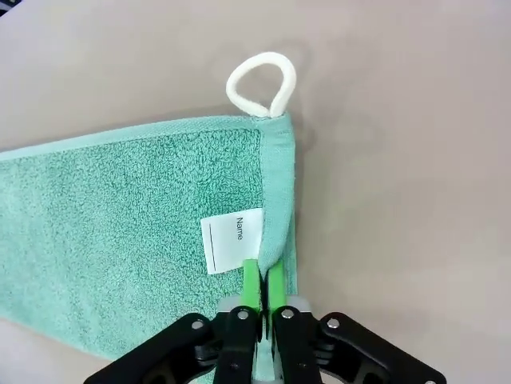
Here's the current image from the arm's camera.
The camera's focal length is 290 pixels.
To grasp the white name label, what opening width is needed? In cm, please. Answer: 3 cm
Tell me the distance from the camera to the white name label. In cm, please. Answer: 14 cm
